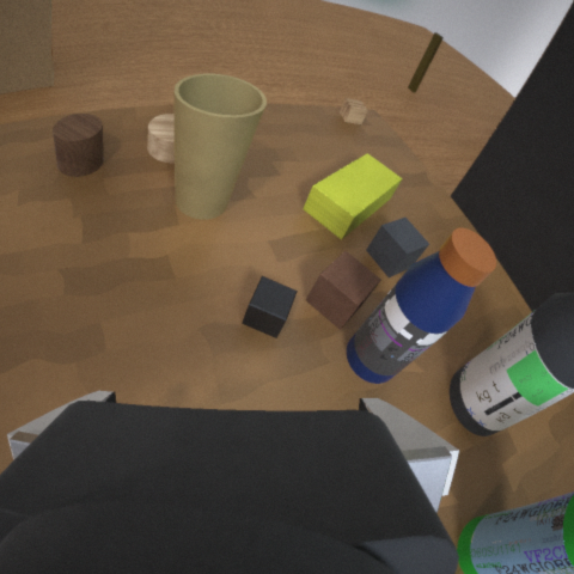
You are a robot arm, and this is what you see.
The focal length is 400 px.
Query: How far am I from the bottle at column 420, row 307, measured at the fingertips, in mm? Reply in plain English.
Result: Right now, the bottle at column 420, row 307 is 121 millimeters from the gripper tips.
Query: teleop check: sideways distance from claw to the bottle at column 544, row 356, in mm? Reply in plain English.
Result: In the left-right direction, the bottle at column 544, row 356 is displaced from the claw by 181 millimeters right.
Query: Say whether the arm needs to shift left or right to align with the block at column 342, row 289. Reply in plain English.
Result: With respect to the fingers, the block at column 342, row 289 is located on the right.
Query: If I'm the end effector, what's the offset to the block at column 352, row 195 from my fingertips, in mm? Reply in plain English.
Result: Relative to the gripper's fingertips, the block at column 352, row 195 is positioned 90 millimeters right, 93 millimeters up and 220 millimeters forward.
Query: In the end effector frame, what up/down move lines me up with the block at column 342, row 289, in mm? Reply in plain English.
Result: In the gripper frame, the vertical correction needed to align with the block at column 342, row 289 is 21 millimeters up.
